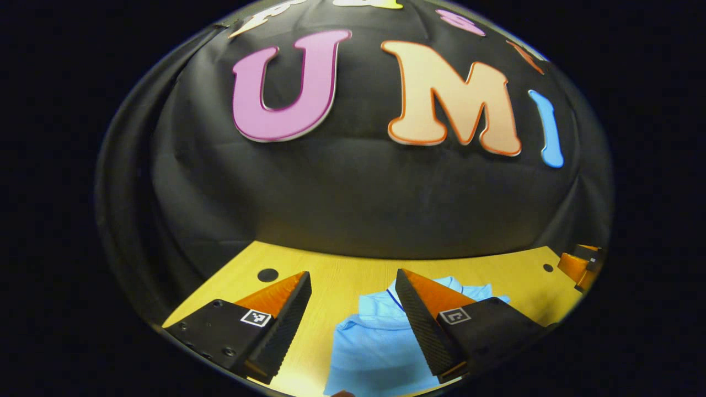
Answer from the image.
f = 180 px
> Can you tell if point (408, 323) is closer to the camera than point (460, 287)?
Yes.
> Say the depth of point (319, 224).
39.5 centimeters.
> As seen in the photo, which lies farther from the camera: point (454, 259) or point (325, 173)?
Point (454, 259).
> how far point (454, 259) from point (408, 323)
26.4 centimeters.
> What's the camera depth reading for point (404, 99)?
25.3 centimeters.
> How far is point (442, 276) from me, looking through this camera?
35.2 centimeters.
